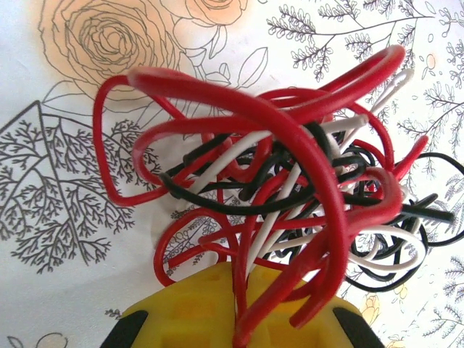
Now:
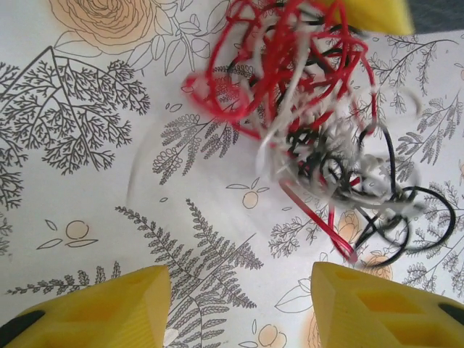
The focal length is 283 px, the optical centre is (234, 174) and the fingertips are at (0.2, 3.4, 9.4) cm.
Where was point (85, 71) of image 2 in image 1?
[81, 134]
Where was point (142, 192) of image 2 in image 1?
[141, 289]
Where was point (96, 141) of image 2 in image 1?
[87, 227]
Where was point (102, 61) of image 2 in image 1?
[105, 121]
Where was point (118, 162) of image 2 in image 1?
[115, 251]
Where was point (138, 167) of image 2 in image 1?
[140, 257]
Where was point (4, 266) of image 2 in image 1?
out of view
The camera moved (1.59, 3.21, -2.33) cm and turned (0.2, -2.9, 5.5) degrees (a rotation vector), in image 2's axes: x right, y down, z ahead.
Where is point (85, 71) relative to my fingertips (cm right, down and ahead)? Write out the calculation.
Same point in image 1: (81, 134)
Lens distortion: small
Corrected for the turn = (81, 134) rotated by (-0.2, 2.9, -5.5) degrees = (96, 150)
Shift in y = 150 − 71 = 79 px
Pixels from centre = 150 − 174 = -24 px
Depth = (focal length × move down − pixels from centre × move ahead) ÷ shift = (283 × 3.21 − (-24) × (-2.33)) ÷ 79 = (908.43 − 55.92) ÷ 79 = 852.51 ÷ 79 = 10.8 cm
Right of the camera = (x − centre x) × depth ÷ focal length = (85 − 234) × 10.8 ÷ 283 = -5.7 cm
Down from the camera = (y − centre y) × depth ÷ focal length = (71 − 174) × 10.8 ÷ 283 = -3.9 cm
Offset = (right, down, depth) − fingertips = (-5.7, -3.9, 10.8) − (0.2, 3.4, 9.4) = (-5.9, -7.3, 1.4) cm
Would closing now pinch that exact spot? no
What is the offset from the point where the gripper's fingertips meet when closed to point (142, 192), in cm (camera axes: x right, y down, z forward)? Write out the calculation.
Same point in image 1: (141, 289)
Lens distortion: small
Corrected for the turn = (141, 289) rotated by (-0.2, 2.9, -5.5) degrees = (168, 296)
Shift in y = 296 − 192 = 104 px
Pixels from centre = 296 − 174 = 122 px
Depth = (focal length × move down − pixels from centre × move ahead) ÷ shift = (283 × 3.21 − 122 × (-2.33)) ÷ 104 = (908.43 − (-284.26)) ÷ 104 = 1192.69 ÷ 104 = 11.5 cm
Right of the camera = (x − centre x) × depth ÷ focal length = (142 − 234) × 11.5 ÷ 283 = -3.7 cm
Down from the camera = (y − centre y) × depth ÷ focal length = (192 − 174) × 11.5 ÷ 283 = 0.7 cm
Offset = (right, down, depth) − fingertips = (-3.7, 0.7, 11.5) − (0.2, 3.4, 9.4) = (-3.9, -2.7, 2.1) cm
Would closing now pinch that exact spot? no
